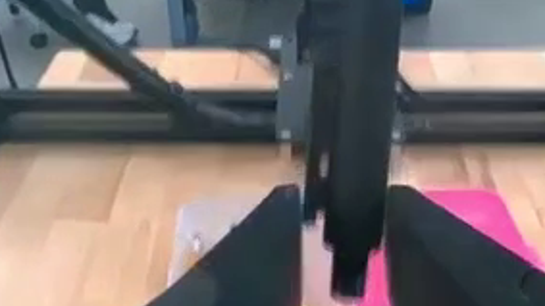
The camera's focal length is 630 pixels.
Query: the spot at (257,74) further than 200 centimeters from cam
True or false?
Result: False.
Query: Which is closer: the spot at (503,33), the spot at (218,112)?
Result: spot at (218,112)
Query: Less than 80 centimeters from the camera: is that where the spot at (528,143) is? True or false?
Result: True.
Query: Say which is more distant from the camera: the spot at (220,256) or the spot at (51,204).
Result: spot at (51,204)
Query: What's the depth of the spot at (54,224) in this frame (centimetres)?
Result: 53.4
Query: What's the 3D distance the spot at (257,74) to the spot at (54,224) (centimetres)?
Result: 28.8
